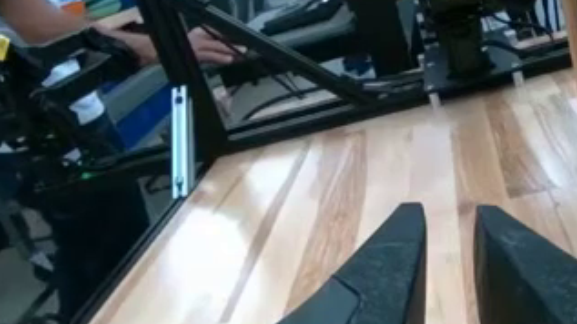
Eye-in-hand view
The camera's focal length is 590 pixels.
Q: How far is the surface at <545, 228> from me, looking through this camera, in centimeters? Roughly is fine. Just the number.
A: 42
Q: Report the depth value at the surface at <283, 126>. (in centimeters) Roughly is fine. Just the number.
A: 84
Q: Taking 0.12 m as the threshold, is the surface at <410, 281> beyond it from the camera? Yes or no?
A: No
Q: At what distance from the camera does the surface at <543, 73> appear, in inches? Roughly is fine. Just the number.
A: 28
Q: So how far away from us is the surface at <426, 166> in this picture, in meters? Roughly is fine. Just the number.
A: 0.59
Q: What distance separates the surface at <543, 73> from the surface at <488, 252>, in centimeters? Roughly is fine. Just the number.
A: 70
